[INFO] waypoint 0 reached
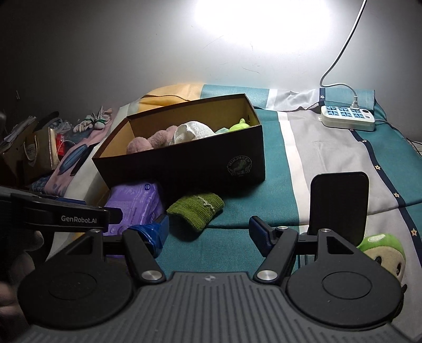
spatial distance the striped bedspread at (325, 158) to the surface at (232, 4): 0.560 m.
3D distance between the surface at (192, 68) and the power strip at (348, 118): 0.548 m.
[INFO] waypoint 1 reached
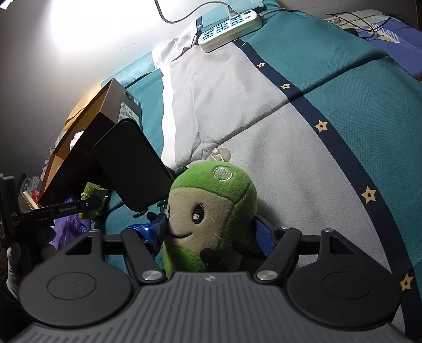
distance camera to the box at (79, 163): 0.317 m.
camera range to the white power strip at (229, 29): 0.373 m.
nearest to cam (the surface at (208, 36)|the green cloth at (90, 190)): The green cloth at (90, 190).
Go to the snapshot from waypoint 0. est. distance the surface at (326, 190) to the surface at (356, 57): 0.642 m.
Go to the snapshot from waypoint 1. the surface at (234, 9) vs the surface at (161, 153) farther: The surface at (234, 9).
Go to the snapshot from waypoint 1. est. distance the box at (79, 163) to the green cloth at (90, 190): 0.077 m.
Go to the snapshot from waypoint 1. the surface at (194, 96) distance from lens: 0.342 m.
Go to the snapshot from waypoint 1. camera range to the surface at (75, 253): 0.065 m.
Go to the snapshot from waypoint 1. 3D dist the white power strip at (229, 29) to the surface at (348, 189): 0.425 m.
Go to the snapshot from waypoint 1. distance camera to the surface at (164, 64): 0.553 m.
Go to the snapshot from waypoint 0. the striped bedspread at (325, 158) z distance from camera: 0.364 m.
